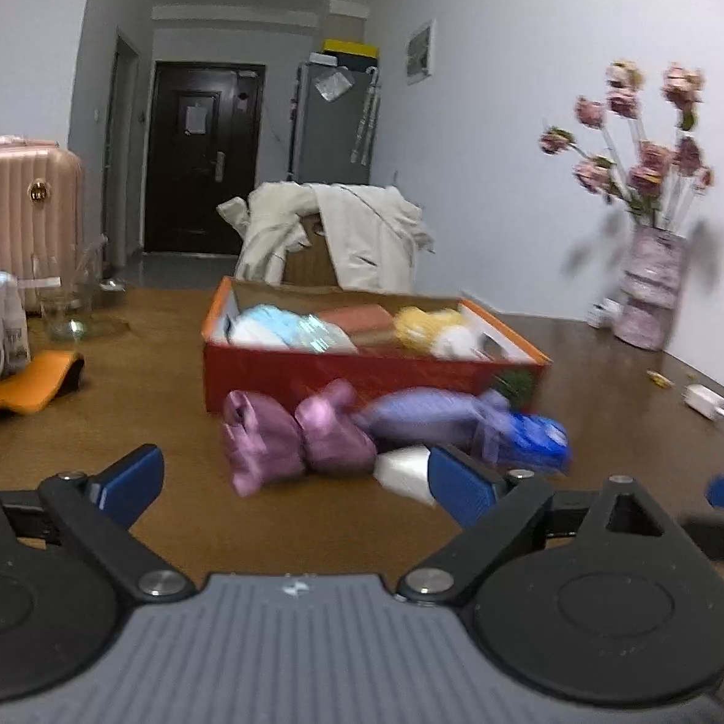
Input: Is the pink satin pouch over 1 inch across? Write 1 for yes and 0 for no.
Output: 1
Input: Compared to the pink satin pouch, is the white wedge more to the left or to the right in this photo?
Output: right
